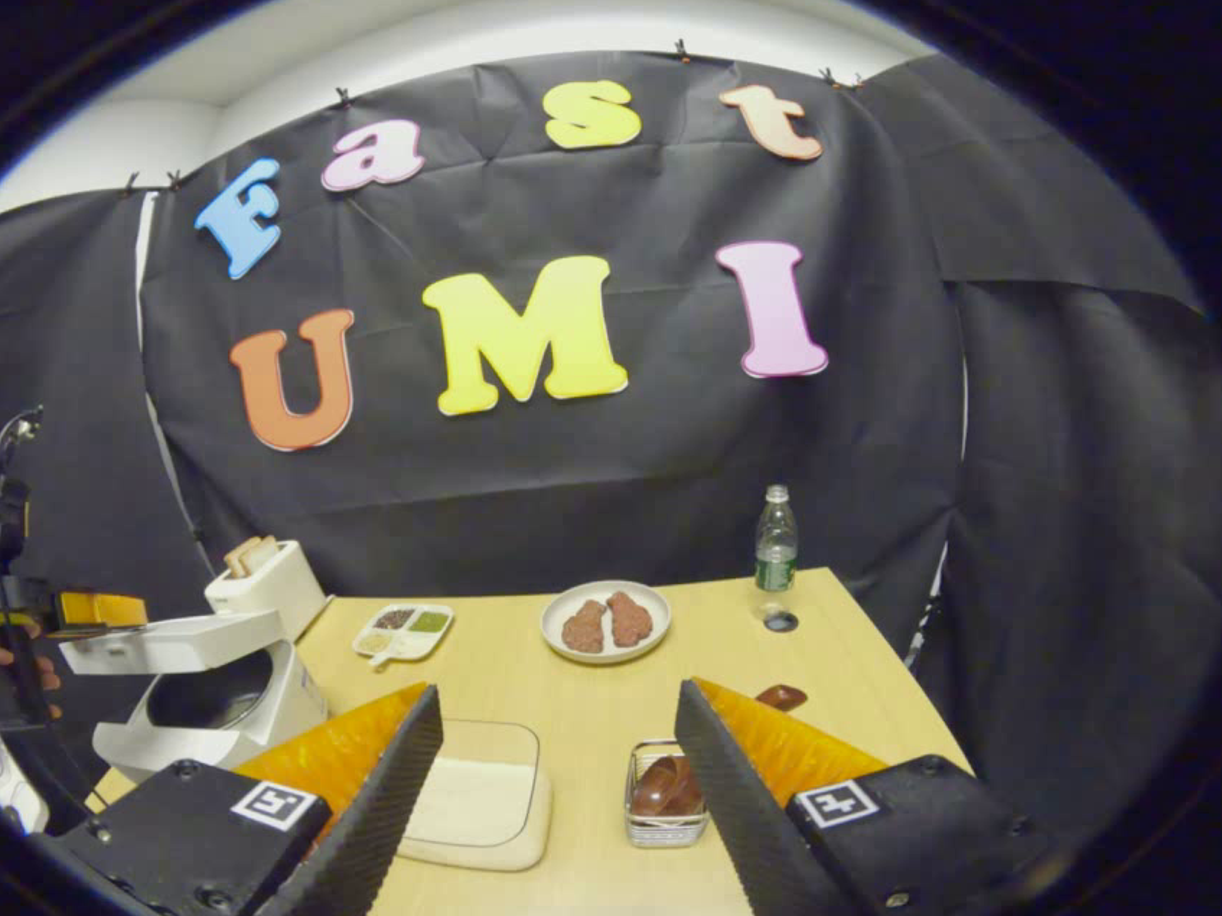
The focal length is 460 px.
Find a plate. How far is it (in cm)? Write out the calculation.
Pixel: (599, 590)
Edge pixels: (541, 622), (670, 622)
Apparent size = 670 − 541 = 129 px
Real size ≈ 20.5 cm
Depth = focal length × real size / apparent size = 460 × 20.5 / 129 = 73.1 cm
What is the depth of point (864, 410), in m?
0.764
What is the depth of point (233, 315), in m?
0.721
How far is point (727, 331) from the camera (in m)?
0.769
